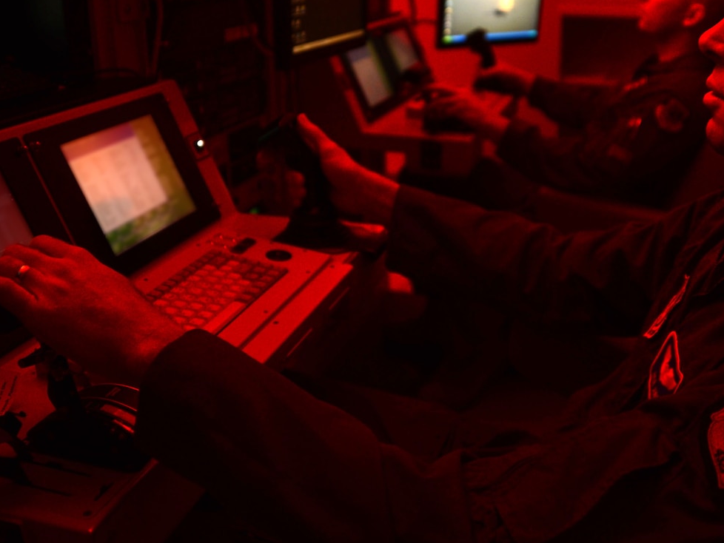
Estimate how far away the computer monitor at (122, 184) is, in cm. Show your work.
Endpoints: (80, 117), (153, 260)
Actual size ≈ 25.6 cm
Size in pixels = √((153 - 80)² + (260 - 117)²) = 161 px
Focal length ≈ 730 px
Depth = focal length × actual size / size in pixels = 730 × 25.6 / 161 = 116.1 cm
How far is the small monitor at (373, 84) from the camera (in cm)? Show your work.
Endpoints: (355, 47), (383, 111)
Actual size ≈ 22.7 cm
Size in pixels = √((383 - 355)² + (111 - 47)²) = 70 px
Depth = focal length × actual size / size in pixels = 730 × 22.7 / 70 = 236.7 cm
